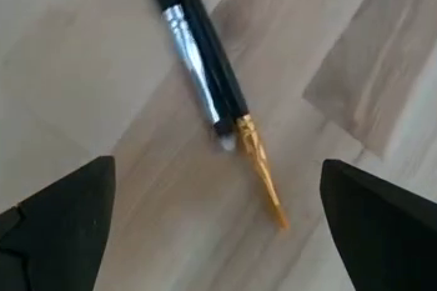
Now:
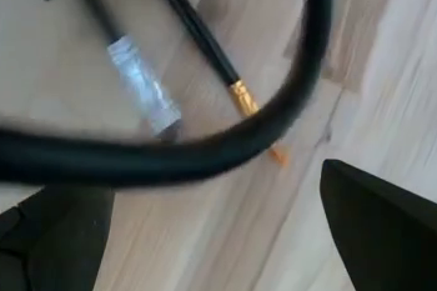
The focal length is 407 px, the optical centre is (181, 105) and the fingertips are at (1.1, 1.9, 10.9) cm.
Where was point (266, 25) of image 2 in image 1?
[289, 55]
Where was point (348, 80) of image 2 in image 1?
[372, 140]
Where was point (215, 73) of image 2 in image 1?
[218, 101]
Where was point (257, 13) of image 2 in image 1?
[281, 38]
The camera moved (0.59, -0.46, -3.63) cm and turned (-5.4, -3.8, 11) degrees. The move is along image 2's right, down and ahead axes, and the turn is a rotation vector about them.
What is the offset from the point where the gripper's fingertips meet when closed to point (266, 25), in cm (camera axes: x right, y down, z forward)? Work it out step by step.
In image 1: (289, 55)
Lens distortion: small
With the camera's turn undone = (289, 55) rotated by (5.4, 3.8, -11) degrees = (305, -9)
Shift in x = 305 - 266 = 39 px
Pixels from centre = 305 - 181 = 124 px
Depth = (focal length * move right - pixels from centre * move ahead) / shift = (407 * 0.59 - 124 * (-3.63)) / 39 = (240.13 - (-450.12)) / 39 = 690.25 / 39 = 17.7 cm
Right of the camera = (x - centre x) * depth / focal length = (266 - 181) * 17.7 / 407 = 3.7 cm
Down from the camera = (y - centre y) * depth / focal length = (25 - 105) * 17.7 / 407 = -3.5 cm
Offset = (right, down, depth) - fingertips = (3.7, -3.5, 17.7) - (1.1, 1.9, 10.9) = (2.6, -5.4, 6.8) cm
Between the fingers? no
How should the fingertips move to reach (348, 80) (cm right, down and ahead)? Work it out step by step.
In image 1: (372, 140)
Lens distortion: small
With the camera's turn undone = (372, 140) rotated by (5.4, 3.8, -11) degrees = (406, 61)
Shift in x = 406 - 348 = 58 px
Pixels from centre = 406 - 181 = 225 px
Depth = (focal length * move right - pixels from centre * move ahead) / shift = (407 * 0.59 - 225 * (-3.63)) / 58 = (240.13 - (-816.75)) / 58 = 1056.88 / 58 = 18.2 cm
Right of the camera = (x - centre x) * depth / focal length = (348 - 181) * 18.2 / 407 = 7.5 cm
Down from the camera = (y - centre y) * depth / focal length = (80 - 105) * 18.2 / 407 = -1.1 cm
Offset = (right, down, depth) - fingertips = (7.5, -1.1, 18.2) - (1.1, 1.9, 10.9) = (6.4, -3.0, 7.3) cm
Between the fingers? no
